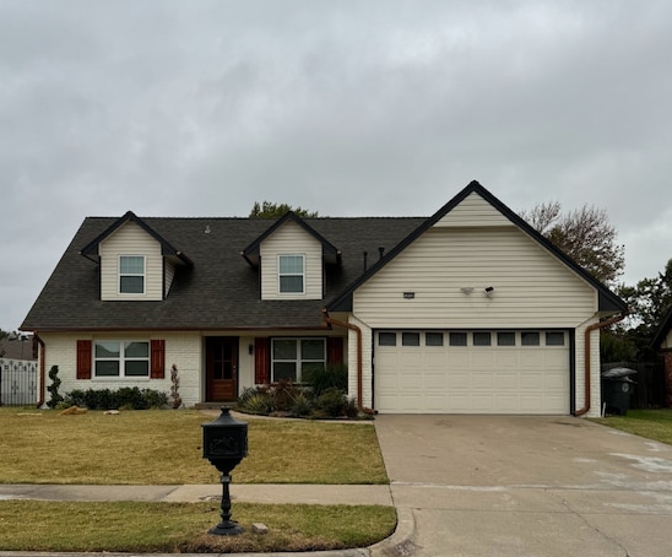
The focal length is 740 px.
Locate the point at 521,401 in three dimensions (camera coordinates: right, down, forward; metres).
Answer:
(5.00, 3.32, 20.01)

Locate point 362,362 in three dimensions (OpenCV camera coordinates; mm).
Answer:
(711, 2258, 20017)

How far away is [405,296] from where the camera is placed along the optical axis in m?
20.1

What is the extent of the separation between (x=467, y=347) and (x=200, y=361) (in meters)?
8.57

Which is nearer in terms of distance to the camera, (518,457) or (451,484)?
(451,484)

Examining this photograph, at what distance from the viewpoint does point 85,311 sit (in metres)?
23.7

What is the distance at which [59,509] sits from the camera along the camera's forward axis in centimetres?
850

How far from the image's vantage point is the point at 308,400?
773 inches

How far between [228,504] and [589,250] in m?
38.0

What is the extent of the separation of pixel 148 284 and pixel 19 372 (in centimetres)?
841

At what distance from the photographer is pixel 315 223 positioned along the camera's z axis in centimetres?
2858

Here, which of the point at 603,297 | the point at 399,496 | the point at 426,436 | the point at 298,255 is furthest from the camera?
the point at 298,255

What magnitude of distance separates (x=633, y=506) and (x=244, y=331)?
15666 millimetres

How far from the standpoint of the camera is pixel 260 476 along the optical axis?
35.2ft

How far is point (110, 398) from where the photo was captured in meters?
22.6

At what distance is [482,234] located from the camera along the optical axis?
2020 cm

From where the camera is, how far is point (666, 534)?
25.5ft

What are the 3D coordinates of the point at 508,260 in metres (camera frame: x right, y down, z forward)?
(4.67, -0.48, 20.08)

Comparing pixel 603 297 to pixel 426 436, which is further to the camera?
pixel 603 297

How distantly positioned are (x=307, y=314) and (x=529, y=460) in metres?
11.7

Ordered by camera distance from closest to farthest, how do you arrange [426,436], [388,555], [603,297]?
[388,555] → [426,436] → [603,297]

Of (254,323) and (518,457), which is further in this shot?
(254,323)

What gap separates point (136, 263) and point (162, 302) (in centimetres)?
156
